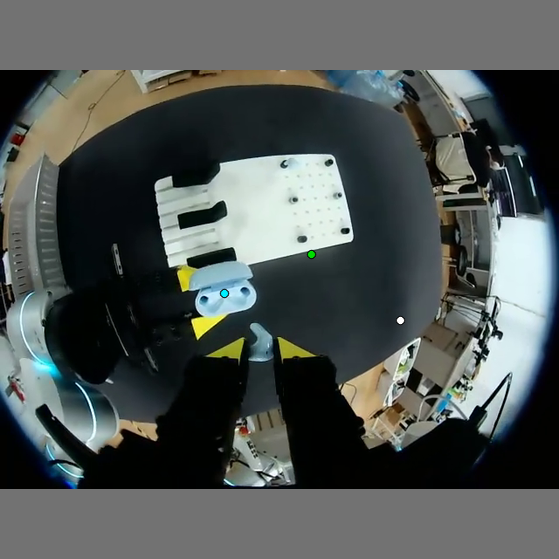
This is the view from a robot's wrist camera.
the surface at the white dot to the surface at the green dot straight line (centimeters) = 30.8
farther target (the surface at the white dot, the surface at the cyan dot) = surface at the white dot
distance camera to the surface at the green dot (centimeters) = 28.5
